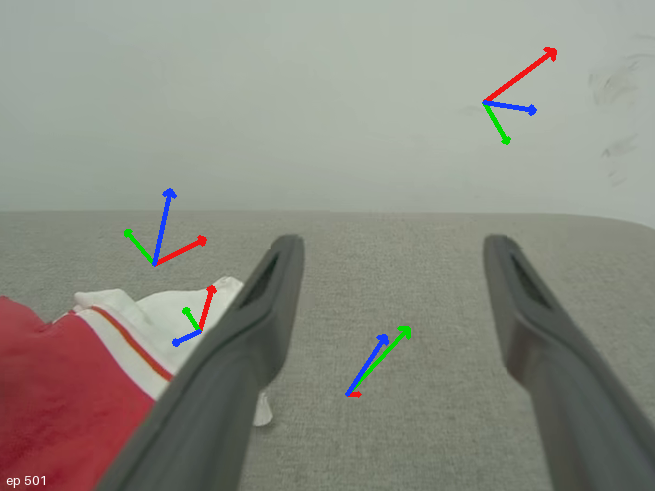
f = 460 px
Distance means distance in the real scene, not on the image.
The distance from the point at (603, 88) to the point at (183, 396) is 0.640 m.
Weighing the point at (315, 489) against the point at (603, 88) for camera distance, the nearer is the point at (315, 489).
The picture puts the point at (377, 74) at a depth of 0.561 m.
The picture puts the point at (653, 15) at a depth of 0.482 m.
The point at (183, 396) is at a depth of 0.074 m.
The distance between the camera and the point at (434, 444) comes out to 0.228 m.
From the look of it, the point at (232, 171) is 0.650 m from the camera.
